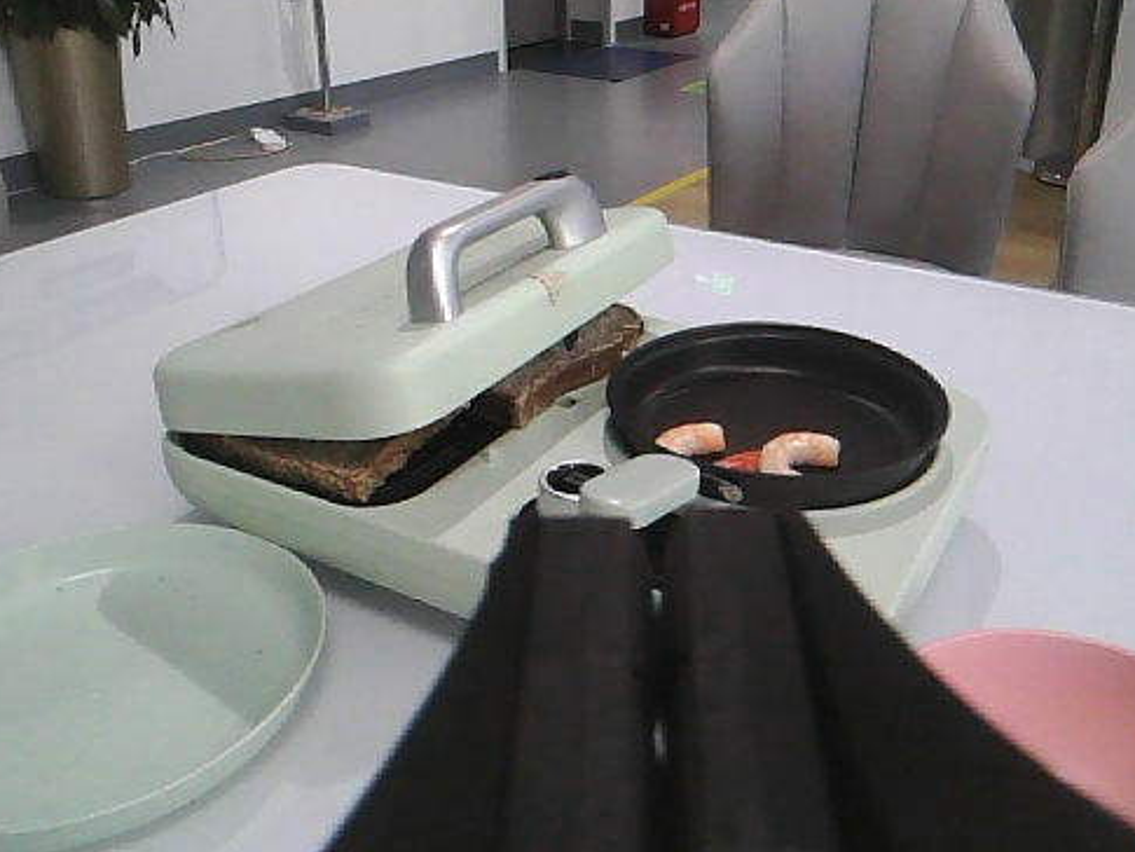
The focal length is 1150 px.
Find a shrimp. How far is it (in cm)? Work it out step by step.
Position in the image: (789, 450)
Endpoints: (761, 452), (838, 452)
Span in the image = 838 - 761 = 77 px
Physical span: about 3.6 cm
Distance = focal length * physical span / span in the image = 1150 * 3.6 / 77 = 53.8 cm
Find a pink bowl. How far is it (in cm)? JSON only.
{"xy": [1112, 722], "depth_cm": 40.4}
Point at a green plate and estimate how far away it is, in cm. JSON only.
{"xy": [83, 684], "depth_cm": 47.0}
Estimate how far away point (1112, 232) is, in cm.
123.8
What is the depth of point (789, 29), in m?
1.823
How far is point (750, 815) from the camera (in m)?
0.074
